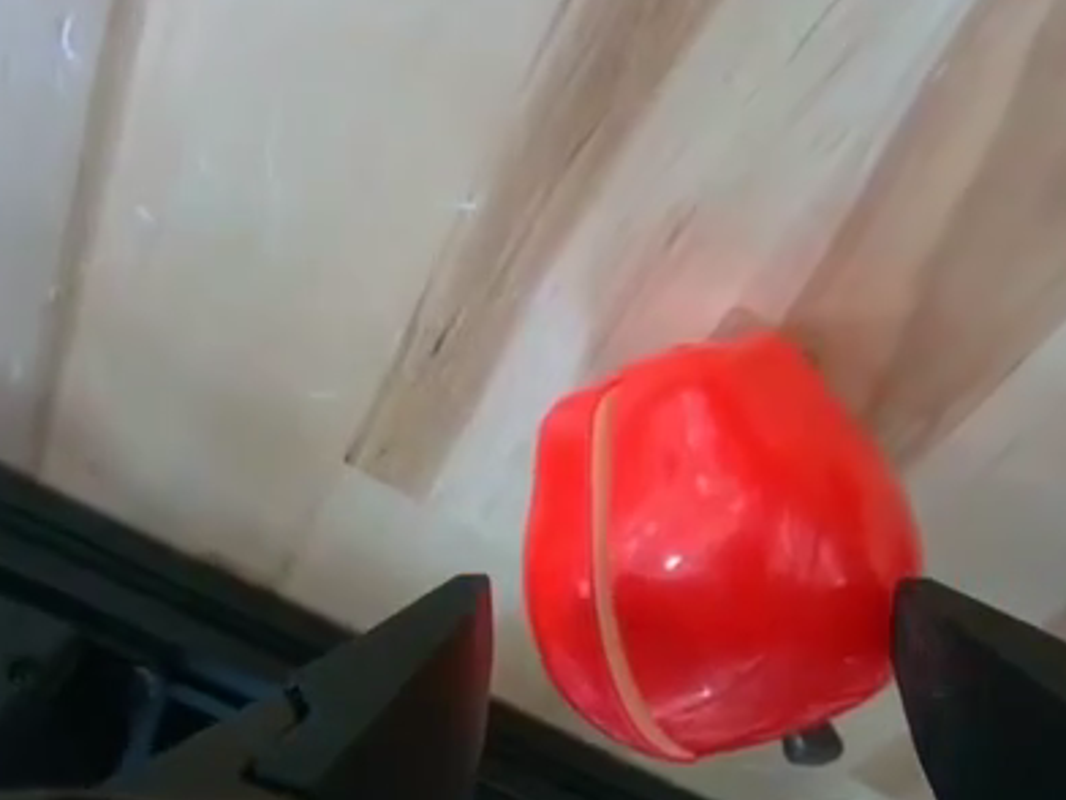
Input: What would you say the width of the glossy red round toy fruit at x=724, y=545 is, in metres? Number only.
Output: 0.055
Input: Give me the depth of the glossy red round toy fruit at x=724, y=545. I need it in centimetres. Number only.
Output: 11.5
